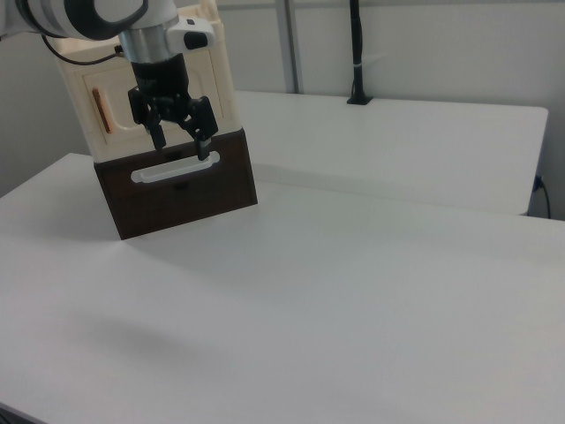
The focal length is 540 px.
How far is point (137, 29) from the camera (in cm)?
71.2
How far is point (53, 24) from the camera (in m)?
0.648
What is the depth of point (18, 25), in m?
0.678
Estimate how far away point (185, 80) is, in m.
0.793
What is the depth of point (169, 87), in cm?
77.4
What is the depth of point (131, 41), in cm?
72.5
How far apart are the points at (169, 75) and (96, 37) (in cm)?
13.3
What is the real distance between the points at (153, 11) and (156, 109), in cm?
15.5
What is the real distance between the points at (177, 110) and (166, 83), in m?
0.051
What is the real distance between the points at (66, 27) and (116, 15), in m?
0.060
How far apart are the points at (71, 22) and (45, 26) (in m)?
0.062
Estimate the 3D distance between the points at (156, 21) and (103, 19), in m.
0.095
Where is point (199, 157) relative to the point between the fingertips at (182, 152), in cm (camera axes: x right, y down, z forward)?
3.4, 1.2, -3.3
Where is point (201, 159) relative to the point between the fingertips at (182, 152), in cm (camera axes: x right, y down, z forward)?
3.7, 1.5, -3.1
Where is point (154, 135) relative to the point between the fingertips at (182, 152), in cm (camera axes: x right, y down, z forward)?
-4.5, -2.7, -0.1
